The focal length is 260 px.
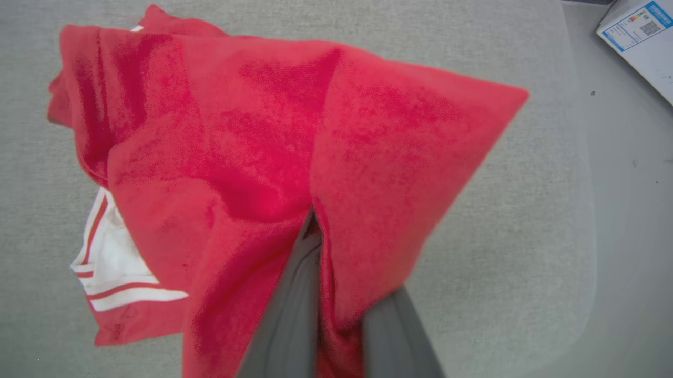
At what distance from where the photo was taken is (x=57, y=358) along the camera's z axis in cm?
14.5

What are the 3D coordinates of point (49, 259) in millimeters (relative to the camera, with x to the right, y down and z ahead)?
(-176, 46, 148)

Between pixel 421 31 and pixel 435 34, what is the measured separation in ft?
0.033

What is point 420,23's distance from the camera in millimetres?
173

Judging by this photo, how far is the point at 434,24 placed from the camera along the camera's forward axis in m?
0.174

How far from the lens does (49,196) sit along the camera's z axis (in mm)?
152

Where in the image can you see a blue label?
[634, 28]

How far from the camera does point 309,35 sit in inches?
6.40

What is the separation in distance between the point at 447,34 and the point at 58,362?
0.332m

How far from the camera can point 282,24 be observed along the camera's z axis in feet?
0.527

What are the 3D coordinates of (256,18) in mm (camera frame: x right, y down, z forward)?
(-50, -106, 160)

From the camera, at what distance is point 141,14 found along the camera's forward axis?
15.7 cm

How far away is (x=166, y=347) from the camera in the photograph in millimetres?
159
